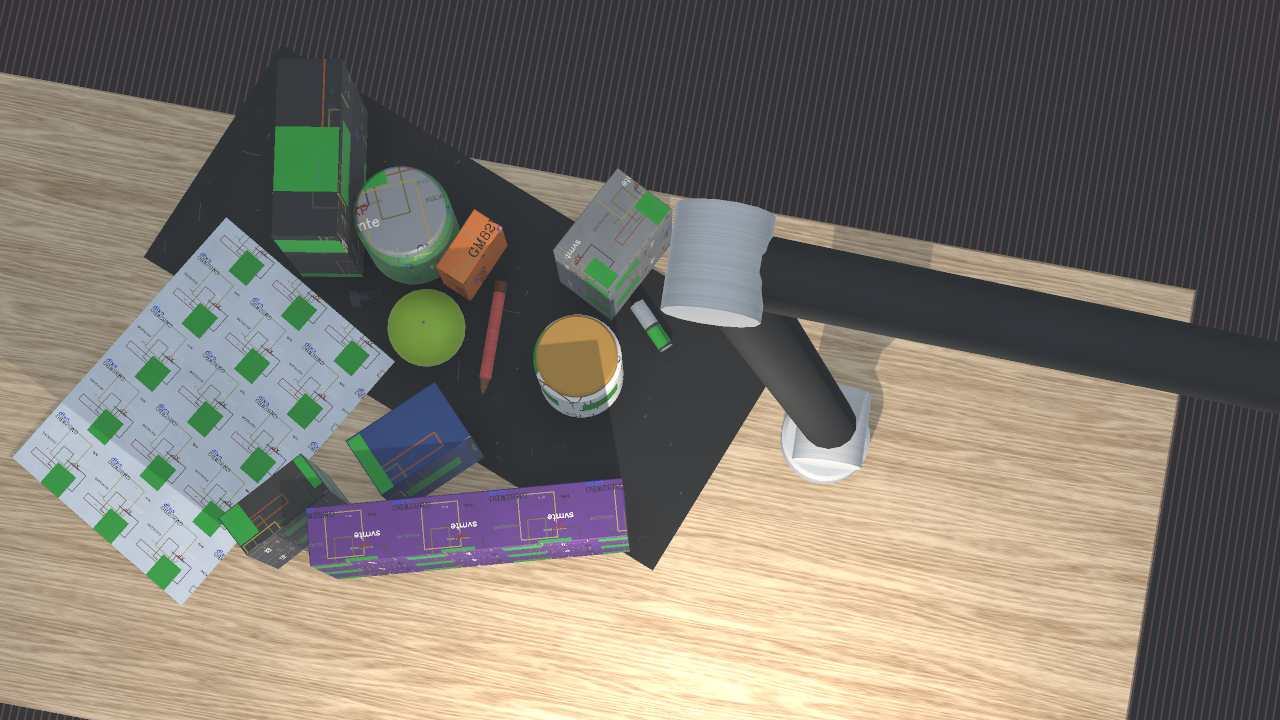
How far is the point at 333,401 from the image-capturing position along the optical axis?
2416 millimetres

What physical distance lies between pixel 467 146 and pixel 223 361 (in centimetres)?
89.8

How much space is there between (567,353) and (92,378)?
18.37 inches

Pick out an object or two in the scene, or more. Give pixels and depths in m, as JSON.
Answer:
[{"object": "jar", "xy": [405, 223], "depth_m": 2.297}]

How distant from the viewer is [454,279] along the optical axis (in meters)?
2.344

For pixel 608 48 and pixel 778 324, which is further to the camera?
pixel 608 48

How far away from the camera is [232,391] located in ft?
7.933

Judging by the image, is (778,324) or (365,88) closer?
(778,324)

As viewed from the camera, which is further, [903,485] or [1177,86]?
[1177,86]

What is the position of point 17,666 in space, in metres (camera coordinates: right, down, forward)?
(-0.569, 0.280, 2.386)

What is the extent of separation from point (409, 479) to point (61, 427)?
38.0 centimetres

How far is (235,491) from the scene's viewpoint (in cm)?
240.5

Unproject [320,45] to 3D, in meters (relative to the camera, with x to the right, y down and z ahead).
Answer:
(-0.402, -0.395, 3.281)

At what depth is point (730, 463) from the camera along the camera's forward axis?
2408 millimetres

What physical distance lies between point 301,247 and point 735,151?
107.0 cm

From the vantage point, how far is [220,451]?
2410 mm

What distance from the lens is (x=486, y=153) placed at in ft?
10.695

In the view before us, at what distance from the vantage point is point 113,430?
2414 mm
